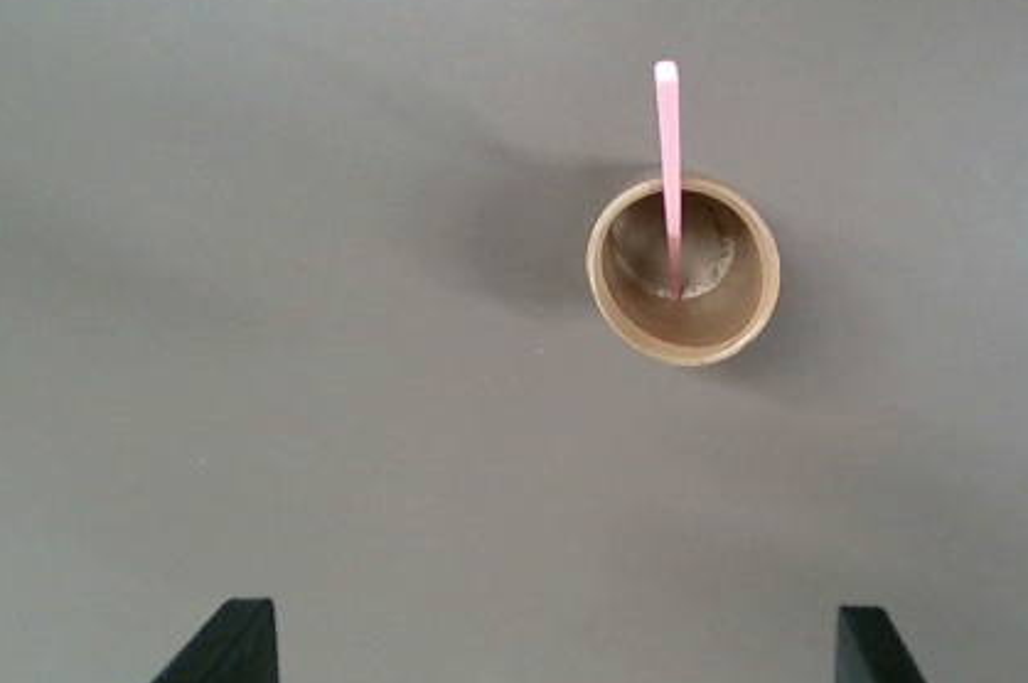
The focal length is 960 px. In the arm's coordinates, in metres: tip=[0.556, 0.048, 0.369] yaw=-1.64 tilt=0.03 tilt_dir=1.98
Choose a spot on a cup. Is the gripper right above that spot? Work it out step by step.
Cup: at (702, 327)
Going straight down, the gripper lands at: (619, 302)
Offset right in the image: about 0.041 m
Offset up in the image: about -0.002 m
Image right, in the arm's axes = (cos(yaw), sin(yaw)) = (cos(-1.64), sin(-1.64)) = (-0.069, -0.998)
Image up, in the arm's axes = (-sin(yaw), cos(yaw)) = (0.998, -0.069)
Move = offset right * image right + offset up * image up = 0.041 * (-0.069, -0.998) + (-0.002) * (0.998, -0.069) = (-0.005, -0.041) m
Goal = tip + move = (0.556, 0.048) + (-0.005, -0.041) = (0.551, 0.007) m
Length of the move = sqrt((-0.005)^2 + (-0.041)^2) = 0.041 m
Lined up (within 0.02 m)? 0.041 >= 0.02, so no
